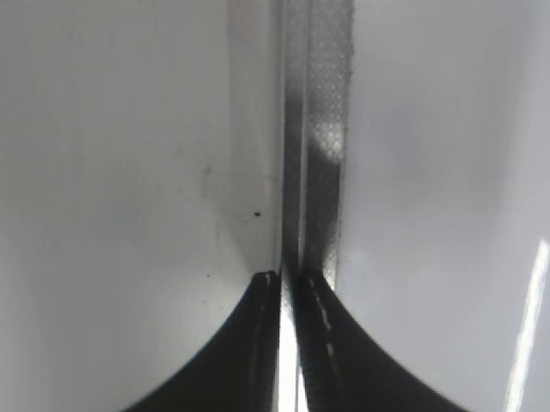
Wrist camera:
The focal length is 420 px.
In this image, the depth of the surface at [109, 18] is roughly 10 centimeters.
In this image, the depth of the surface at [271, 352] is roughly 9 centimeters.
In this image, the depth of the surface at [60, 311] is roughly 12 centimeters.
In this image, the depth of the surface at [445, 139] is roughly 11 centimeters.
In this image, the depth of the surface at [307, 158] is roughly 11 centimeters.
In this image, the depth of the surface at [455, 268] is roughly 12 centimeters.
